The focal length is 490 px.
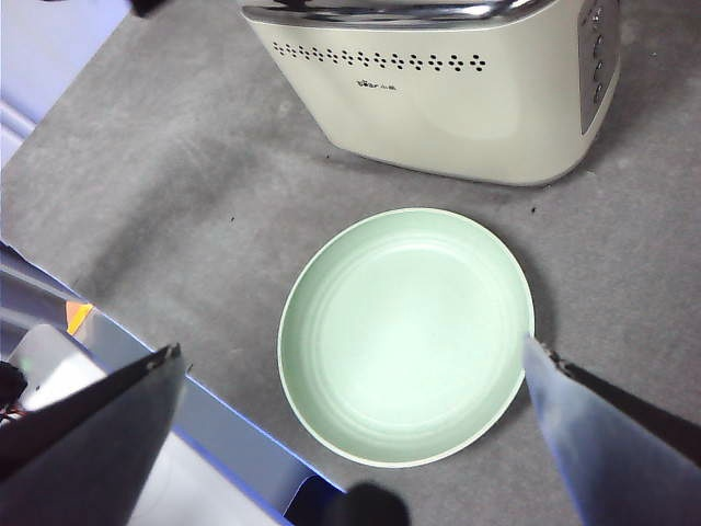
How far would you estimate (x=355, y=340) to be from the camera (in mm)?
399

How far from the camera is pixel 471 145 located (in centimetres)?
36.4

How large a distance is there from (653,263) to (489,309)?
0.376ft

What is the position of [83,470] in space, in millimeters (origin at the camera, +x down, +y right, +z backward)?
(37, -49, -87)

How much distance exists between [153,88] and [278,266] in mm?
397

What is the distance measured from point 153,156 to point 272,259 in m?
0.265

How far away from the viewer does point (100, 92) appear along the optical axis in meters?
0.750

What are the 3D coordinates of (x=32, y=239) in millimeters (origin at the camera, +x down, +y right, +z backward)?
(-29, -427, -648)

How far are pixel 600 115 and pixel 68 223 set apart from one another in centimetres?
61.3

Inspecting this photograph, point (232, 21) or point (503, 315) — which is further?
point (232, 21)

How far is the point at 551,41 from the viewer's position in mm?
271

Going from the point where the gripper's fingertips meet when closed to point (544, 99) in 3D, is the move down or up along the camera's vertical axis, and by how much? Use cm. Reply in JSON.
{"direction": "up", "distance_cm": 12.6}

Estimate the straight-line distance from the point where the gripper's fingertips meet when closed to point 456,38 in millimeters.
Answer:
213

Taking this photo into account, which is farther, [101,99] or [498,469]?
[101,99]

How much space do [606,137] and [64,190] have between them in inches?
25.81

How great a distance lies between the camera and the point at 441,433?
0.340 meters

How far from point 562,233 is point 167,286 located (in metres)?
0.383

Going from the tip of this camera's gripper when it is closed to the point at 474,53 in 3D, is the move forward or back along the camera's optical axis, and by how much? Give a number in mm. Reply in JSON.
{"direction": "forward", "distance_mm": 146}

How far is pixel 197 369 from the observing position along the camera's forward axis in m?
0.453

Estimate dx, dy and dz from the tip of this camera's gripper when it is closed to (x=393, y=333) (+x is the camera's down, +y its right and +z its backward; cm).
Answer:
(3.1, 2.7, -25.5)

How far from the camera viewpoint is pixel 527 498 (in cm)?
31.2

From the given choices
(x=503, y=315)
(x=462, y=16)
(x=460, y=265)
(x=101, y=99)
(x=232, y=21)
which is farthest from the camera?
(x=101, y=99)

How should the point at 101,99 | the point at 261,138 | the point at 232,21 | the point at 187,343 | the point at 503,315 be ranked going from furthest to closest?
the point at 101,99 → the point at 232,21 → the point at 261,138 → the point at 187,343 → the point at 503,315

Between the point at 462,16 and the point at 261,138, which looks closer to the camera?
the point at 462,16

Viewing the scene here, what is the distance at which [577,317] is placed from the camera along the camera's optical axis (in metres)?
0.347

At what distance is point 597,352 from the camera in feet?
1.091

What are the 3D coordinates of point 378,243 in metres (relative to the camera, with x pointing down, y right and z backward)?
(-0.015, 0.016, -0.423)
